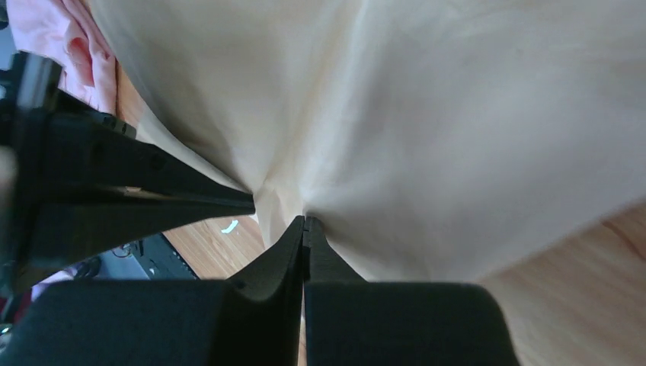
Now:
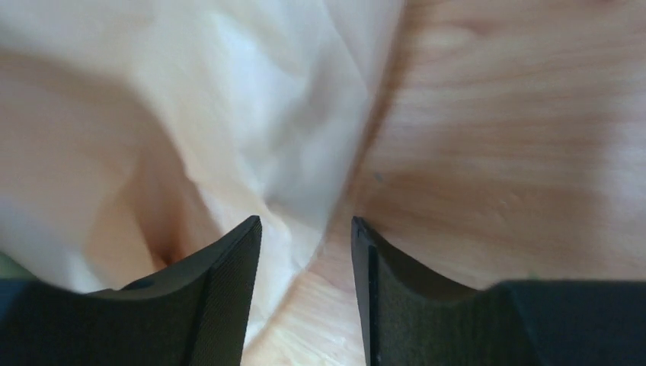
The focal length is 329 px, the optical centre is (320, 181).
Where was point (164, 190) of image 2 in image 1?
out of view
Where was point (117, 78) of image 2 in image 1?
out of view
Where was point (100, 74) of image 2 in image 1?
out of view
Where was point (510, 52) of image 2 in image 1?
out of view
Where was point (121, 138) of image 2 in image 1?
out of view
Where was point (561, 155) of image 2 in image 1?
out of view
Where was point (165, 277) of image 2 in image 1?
on the gripper
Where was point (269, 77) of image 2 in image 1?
out of view
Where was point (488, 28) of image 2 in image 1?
out of view
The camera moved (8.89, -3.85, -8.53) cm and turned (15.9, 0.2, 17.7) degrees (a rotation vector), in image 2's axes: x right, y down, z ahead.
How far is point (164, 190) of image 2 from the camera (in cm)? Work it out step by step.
Same point in image 1: out of view, so can't triangulate
Depth by eye ≈ 22.2 cm
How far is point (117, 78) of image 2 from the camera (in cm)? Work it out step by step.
Same point in image 1: out of view, so can't triangulate
Depth by eye ≈ 19.9 cm
